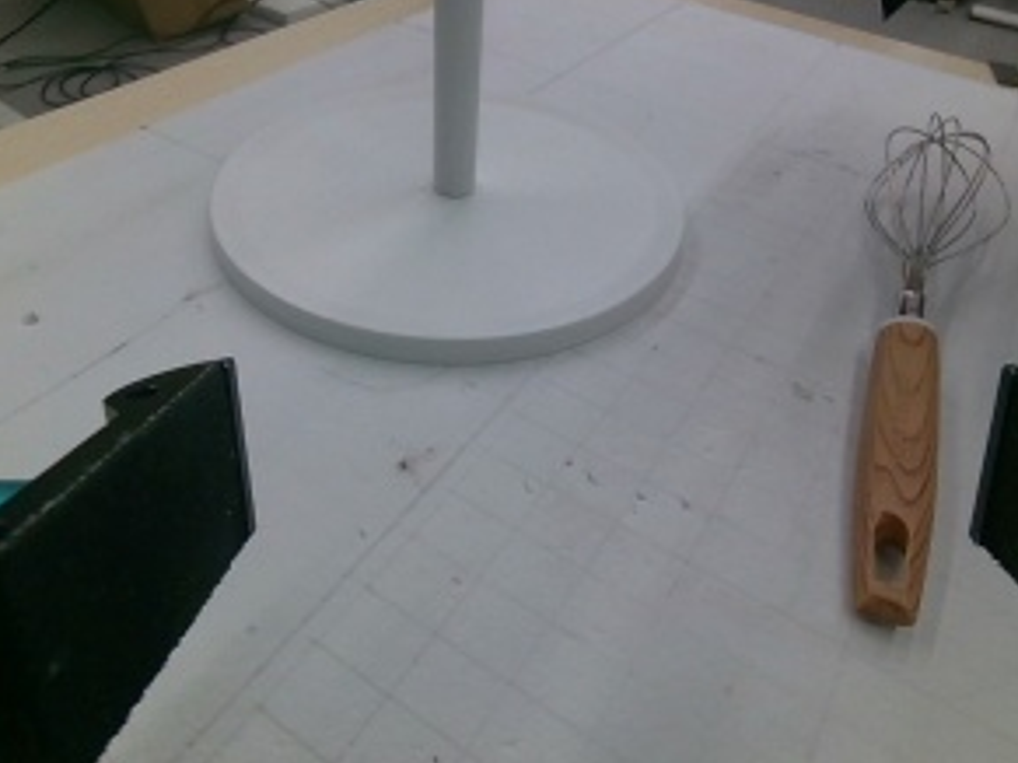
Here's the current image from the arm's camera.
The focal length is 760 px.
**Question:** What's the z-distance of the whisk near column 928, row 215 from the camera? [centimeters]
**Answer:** 38.5 cm.

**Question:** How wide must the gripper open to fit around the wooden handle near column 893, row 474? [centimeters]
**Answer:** 2.2 cm.

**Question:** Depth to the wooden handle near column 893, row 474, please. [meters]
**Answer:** 0.232 m.

